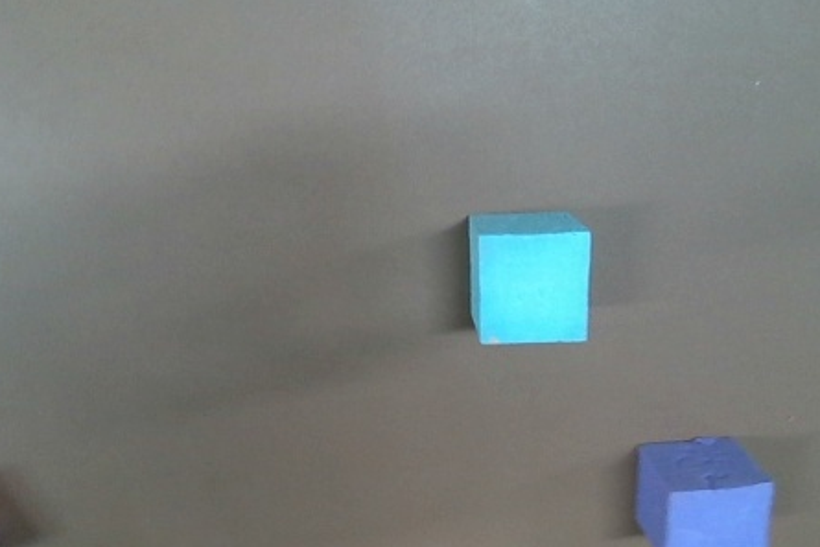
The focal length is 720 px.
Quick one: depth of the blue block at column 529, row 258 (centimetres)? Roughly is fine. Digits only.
37

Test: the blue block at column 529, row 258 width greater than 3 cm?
yes

